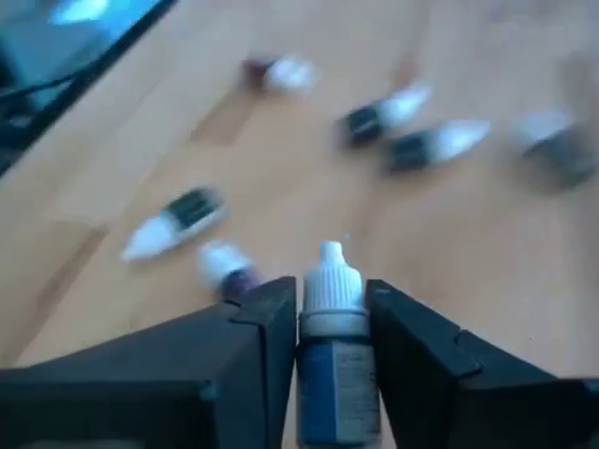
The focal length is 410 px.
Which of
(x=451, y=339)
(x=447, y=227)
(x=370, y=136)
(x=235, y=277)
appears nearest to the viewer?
(x=451, y=339)

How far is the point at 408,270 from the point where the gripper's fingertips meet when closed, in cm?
8.5

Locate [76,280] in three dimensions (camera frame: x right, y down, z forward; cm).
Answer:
(-10.9, 2.7, 19.6)

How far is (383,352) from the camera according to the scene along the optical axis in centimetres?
8.8

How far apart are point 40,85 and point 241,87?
14.7 centimetres

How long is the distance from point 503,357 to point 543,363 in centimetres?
11.2

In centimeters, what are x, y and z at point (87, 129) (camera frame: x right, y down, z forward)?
(-14.3, -6.4, 27.1)

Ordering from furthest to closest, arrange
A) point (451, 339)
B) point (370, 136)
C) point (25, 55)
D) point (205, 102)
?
point (25, 55) > point (205, 102) > point (370, 136) > point (451, 339)

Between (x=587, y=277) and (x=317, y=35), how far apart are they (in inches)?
9.90

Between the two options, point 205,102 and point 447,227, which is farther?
point 205,102

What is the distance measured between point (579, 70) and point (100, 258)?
315 millimetres

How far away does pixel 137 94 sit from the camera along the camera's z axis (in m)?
0.292

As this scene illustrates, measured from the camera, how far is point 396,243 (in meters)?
0.193

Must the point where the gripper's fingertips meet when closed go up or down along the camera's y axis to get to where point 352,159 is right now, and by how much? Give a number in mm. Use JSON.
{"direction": "up", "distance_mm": 56}

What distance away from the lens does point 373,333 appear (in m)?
0.095

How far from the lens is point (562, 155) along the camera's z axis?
7.94 inches

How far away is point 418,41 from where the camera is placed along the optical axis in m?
0.302

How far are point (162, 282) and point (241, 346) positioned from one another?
142 mm

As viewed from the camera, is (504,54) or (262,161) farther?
(504,54)

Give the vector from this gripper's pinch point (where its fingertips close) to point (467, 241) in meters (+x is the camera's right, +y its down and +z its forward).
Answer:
(0.069, -0.011, 0.082)

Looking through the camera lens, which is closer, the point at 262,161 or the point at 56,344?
the point at 56,344

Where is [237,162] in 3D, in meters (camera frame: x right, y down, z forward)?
(-0.036, -0.036, 0.237)

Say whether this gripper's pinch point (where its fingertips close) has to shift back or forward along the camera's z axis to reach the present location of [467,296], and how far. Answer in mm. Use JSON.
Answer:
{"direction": "forward", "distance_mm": 65}

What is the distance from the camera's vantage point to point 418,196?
21.0 cm

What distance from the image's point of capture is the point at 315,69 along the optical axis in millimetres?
292

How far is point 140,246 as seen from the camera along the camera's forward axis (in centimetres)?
18.9

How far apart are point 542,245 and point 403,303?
132 mm
